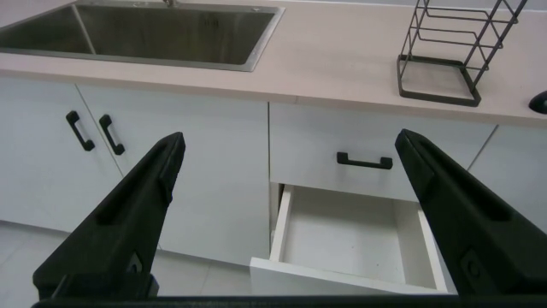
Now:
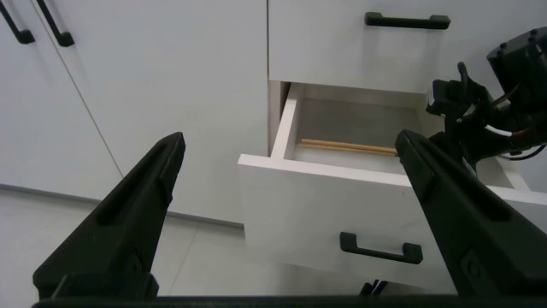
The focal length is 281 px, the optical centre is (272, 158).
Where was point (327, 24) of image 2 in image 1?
[312, 156]
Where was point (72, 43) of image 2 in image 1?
[123, 150]
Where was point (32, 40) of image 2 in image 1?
[93, 147]
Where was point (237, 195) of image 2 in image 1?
[243, 247]
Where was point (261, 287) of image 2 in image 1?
out of view
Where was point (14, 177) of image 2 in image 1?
[59, 223]
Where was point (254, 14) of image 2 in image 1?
[260, 147]
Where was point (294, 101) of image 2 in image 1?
[288, 195]
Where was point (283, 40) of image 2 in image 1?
[280, 162]
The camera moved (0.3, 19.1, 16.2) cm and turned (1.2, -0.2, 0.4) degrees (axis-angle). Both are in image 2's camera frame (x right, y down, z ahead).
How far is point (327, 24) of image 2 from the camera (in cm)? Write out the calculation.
Same point in image 1: (312, 156)
Lens distortion: small
Without the rotation = (312, 156) rotated by (-1.2, 0.2, -0.4) degrees = (313, 162)
Disparity in y = 162 − 24 = 138 px
Pixels from centre = 162 − 158 = 4 px
Depth = (focal length × move down − pixels from centre × move ahead) ÷ disparity = (281 × 19.1 − 4 × 16.2) ÷ 138 = (5367.1 − 64.8) ÷ 138 = 5302.3 ÷ 138 = 38.4 cm
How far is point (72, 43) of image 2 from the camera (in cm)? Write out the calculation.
Same point in image 1: (123, 150)
Lens distortion: small
Without the rotation = (123, 150) rotated by (-1.2, 0.2, -0.4) degrees = (124, 157)
Disparity in y = 157 − 43 = 114 px
Pixels from centre = 157 − 158 = -1 px
Depth = (focal length × move down − pixels from centre × move ahead) ÷ disparity = (281 × 19.1 − (-1) × 16.2) ÷ 114 = (5367.1 − (-16.2)) ÷ 114 = 5383.3 ÷ 114 = 47.2 cm
